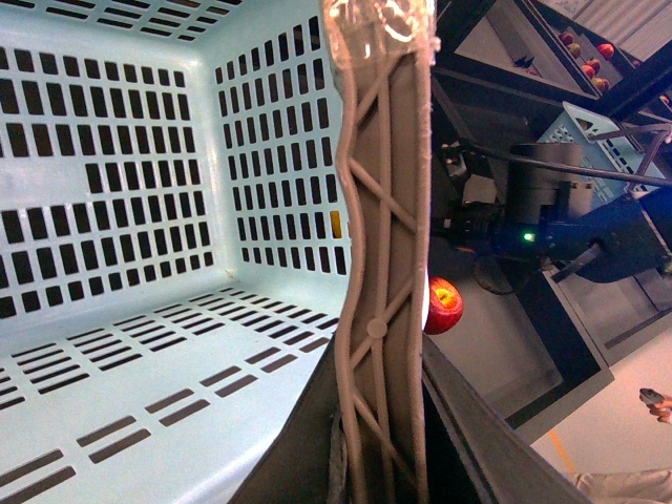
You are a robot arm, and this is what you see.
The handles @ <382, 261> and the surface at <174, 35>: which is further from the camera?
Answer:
The surface at <174, 35>.
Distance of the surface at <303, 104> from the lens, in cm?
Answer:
29.1 cm.
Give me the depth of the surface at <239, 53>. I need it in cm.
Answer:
30.2 cm.
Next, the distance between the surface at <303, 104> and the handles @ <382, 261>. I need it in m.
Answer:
0.247 m.
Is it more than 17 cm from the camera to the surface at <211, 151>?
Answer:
Yes.
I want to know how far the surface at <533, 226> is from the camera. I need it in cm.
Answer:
39.0 cm.
